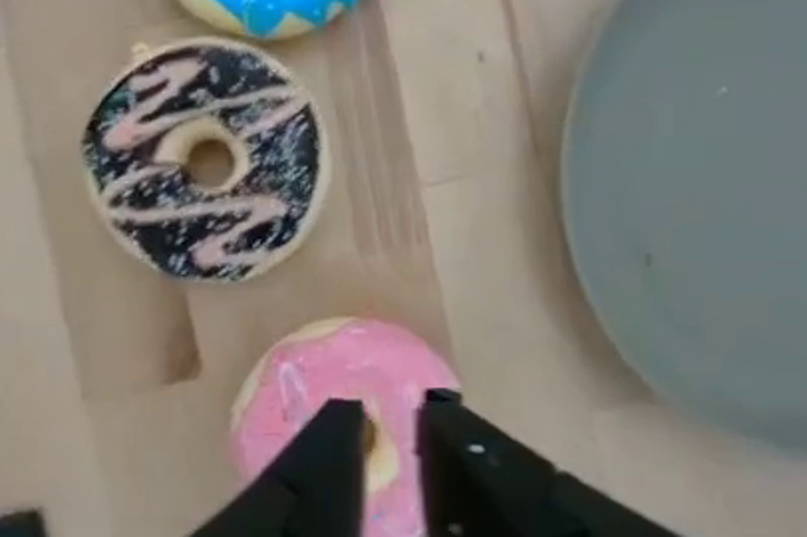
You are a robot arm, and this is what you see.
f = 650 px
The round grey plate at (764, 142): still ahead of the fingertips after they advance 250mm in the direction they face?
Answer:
No
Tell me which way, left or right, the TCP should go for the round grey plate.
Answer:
Right
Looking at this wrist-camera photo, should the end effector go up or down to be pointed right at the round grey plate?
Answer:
Up
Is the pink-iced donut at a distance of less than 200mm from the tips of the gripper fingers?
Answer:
Yes
